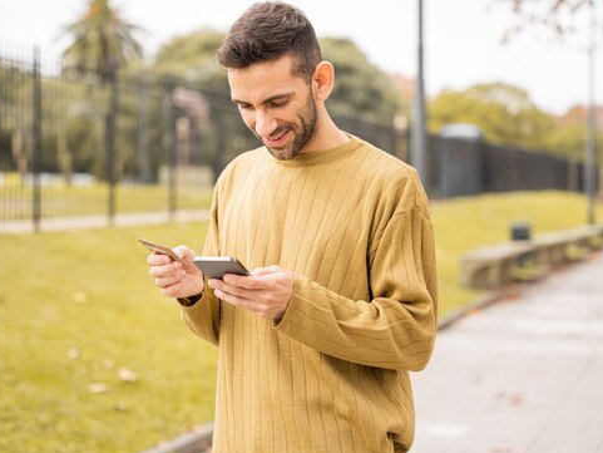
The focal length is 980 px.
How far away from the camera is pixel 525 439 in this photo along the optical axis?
649cm

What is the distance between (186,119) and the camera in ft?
56.0

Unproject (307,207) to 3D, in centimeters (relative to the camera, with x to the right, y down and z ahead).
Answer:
(1, -4, 228)

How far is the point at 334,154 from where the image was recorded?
2.31m

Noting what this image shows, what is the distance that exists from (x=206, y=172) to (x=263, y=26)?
18383 mm

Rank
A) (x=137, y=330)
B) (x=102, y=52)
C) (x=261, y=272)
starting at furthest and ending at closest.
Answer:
(x=102, y=52) → (x=137, y=330) → (x=261, y=272)

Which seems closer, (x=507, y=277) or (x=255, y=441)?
(x=255, y=441)

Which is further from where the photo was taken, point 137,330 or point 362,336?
point 137,330

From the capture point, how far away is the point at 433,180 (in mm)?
32519

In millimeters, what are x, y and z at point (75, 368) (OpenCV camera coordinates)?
(-1624, 1020, 7112)

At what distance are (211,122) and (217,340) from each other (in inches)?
603

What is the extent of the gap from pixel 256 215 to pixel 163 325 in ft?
21.9

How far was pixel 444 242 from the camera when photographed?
20.7m

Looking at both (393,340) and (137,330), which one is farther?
(137,330)

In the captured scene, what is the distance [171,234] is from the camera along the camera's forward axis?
1332 centimetres

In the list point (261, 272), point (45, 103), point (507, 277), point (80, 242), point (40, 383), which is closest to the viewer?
point (261, 272)

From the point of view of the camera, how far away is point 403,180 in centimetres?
224

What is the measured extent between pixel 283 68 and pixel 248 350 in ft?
2.17

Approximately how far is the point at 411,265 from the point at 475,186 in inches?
1303

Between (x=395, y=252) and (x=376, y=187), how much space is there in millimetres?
158

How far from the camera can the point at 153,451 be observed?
590 centimetres

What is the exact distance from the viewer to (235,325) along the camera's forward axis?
7.79 feet

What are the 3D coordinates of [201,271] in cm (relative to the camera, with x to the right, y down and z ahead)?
(-23, 10, 223)
